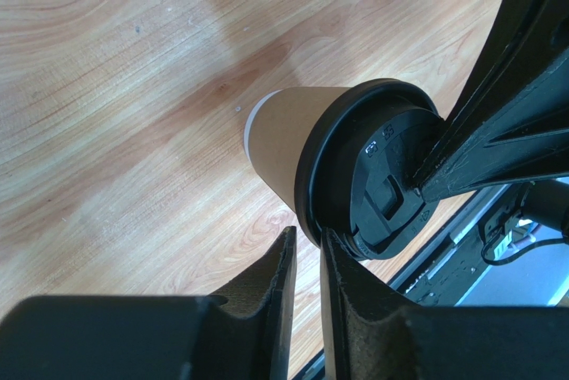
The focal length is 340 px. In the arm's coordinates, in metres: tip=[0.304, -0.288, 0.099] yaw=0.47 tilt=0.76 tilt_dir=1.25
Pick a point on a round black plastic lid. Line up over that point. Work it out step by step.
Round black plastic lid: at (371, 174)
Spot straight below the gripper: (229, 179)
Error right in the image ≈ 0.022 m
Error up in the image ≈ 0.028 m
Image right, in the arm's axes = (cos(yaw), sin(yaw)) = (cos(0.47), sin(0.47)) = (0.892, 0.453)
Image up, in the arm's axes = (-sin(yaw), cos(yaw)) = (-0.453, 0.892)
Move = error right · image right + error up · image up = 0.022 · (0.892, 0.453) + 0.028 · (-0.453, 0.892) = (0.007, 0.035) m
Goal = tip + move = (0.304, -0.288) + (0.007, 0.035) = (0.311, -0.253) m
Distance to move = √(0.007² + 0.035²) = 0.036 m
Lined up already (within 0.02 m)? 0.036 ≥ 0.02, so no
